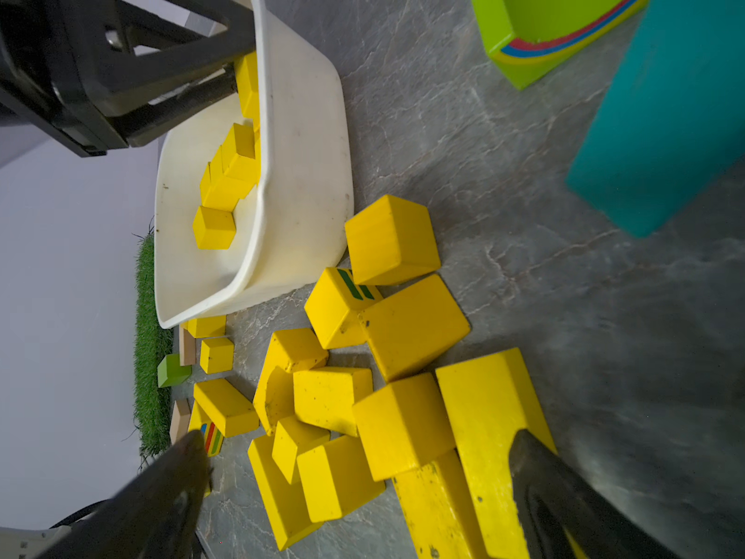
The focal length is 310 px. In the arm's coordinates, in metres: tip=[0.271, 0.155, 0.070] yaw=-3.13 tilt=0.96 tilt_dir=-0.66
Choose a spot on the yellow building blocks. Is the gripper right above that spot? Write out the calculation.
Yellow building blocks: at (404, 425)
Going straight down, the gripper lands at: (440, 415)
Gap right in the picture ≈ -0.007 m
Gap up in the picture ≈ -0.003 m
Picture right, in the arm's axes = (cos(yaw), sin(yaw)) = (cos(-3.13), sin(-3.13)) = (-1.000, -0.012)
Picture up, in the arm's axes = (-sin(yaw), cos(yaw)) = (0.012, -1.000)
Move = gap right * picture right + gap up * picture up = -0.007 * (-1.000, -0.012) + (-0.003) * (0.012, -1.000) = (0.007, 0.003) m
New position = tip + move = (0.271, 0.155) + (0.007, 0.003) = (0.278, 0.158) m
Distance to move = sqrt(0.007^2 + 0.003^2) = 0.008 m
Lined up (within 0.02 m)? 0.008 < 0.02, so yes
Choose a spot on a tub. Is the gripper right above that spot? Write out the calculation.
Tub: at (307, 145)
Going straight down, the gripper lands at: (440, 415)
Gap right in the picture ≈ -0.057 m
Gap up in the picture ≈ 0.114 m
Picture right, in the arm's axes = (cos(yaw), sin(yaw)) = (cos(-3.13), sin(-3.13)) = (-1.000, -0.012)
Picture up, in the arm's axes = (-sin(yaw), cos(yaw)) = (0.012, -1.000)
Move = gap right * picture right + gap up * picture up = -0.057 * (-1.000, -0.012) + 0.114 * (0.012, -1.000) = (0.058, -0.113) m
New position = tip + move = (0.271, 0.155) + (0.058, -0.113) = (0.329, 0.042) m
Distance to move = sqrt(0.058^2 + (-0.113)^2) = 0.127 m
Lined up (within 0.02 m)? 0.127 >= 0.02, so no
